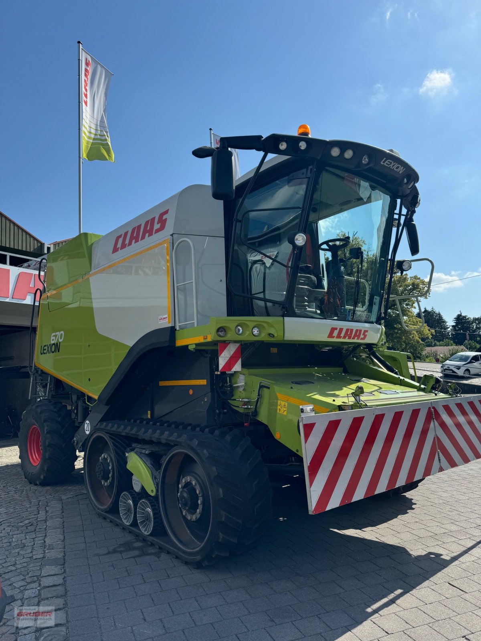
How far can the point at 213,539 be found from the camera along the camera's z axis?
12.0 feet

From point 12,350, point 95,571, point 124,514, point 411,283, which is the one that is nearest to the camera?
point 95,571

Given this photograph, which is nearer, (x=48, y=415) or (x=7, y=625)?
(x=7, y=625)

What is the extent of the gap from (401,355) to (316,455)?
9.33ft

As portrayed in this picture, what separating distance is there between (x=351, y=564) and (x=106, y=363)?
3313mm

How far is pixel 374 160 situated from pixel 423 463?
2.67 m

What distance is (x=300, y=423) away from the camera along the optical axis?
3287mm

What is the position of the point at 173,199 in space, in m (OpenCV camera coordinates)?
(-0.65, -1.18, 4.66)

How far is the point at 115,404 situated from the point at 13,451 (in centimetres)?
631

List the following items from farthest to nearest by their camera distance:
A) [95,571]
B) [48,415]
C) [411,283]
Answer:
1. [411,283]
2. [48,415]
3. [95,571]

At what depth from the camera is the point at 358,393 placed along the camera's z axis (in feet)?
12.4

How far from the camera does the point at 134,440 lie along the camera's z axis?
5.12m

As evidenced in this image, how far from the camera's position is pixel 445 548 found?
4.06 meters

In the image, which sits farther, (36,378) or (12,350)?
(12,350)

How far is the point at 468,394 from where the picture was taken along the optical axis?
561 centimetres

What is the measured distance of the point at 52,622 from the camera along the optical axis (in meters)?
3.08

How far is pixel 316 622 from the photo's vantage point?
9.72 ft

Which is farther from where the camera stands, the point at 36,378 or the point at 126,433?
the point at 36,378

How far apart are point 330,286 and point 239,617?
9.28 ft

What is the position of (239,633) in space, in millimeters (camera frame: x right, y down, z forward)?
(-6, 1886, 2887)

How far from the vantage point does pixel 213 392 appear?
14.0 ft

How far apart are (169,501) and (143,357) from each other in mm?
1431

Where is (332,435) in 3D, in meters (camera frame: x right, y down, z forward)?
(0.66, 0.82, 3.43)
